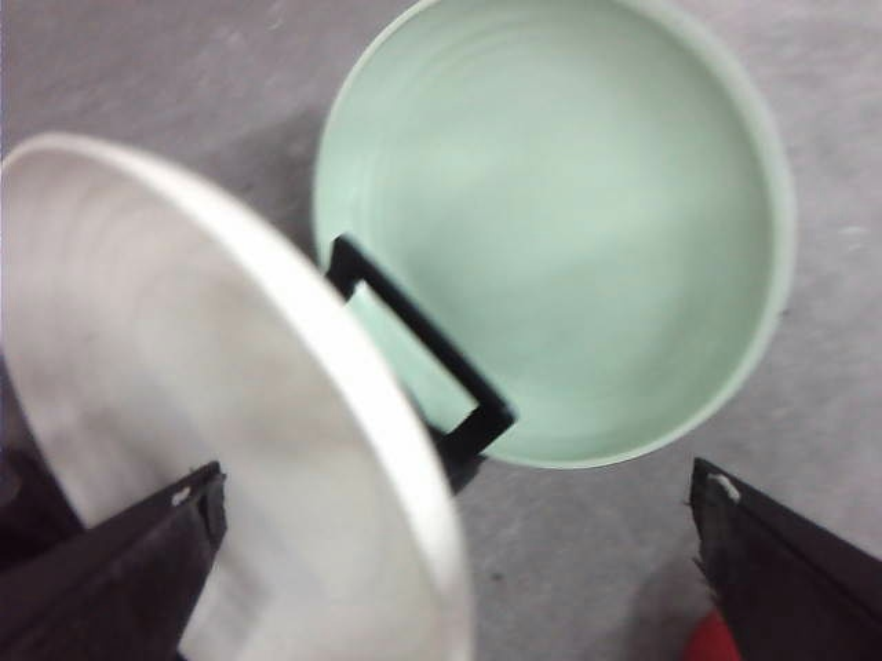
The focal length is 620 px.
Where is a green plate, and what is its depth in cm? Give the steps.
Pixel: (558, 168)
Edges: (316, 233), (793, 233)
Span in pixels = 793 − 316 = 477 px
True span ≈ 19.6 cm
Depth = focal length × true span / span in pixels = 620 × 19.6 / 477 = 25.5 cm
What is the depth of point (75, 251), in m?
0.198
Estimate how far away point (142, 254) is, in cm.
18.6
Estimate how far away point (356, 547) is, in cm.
18.8
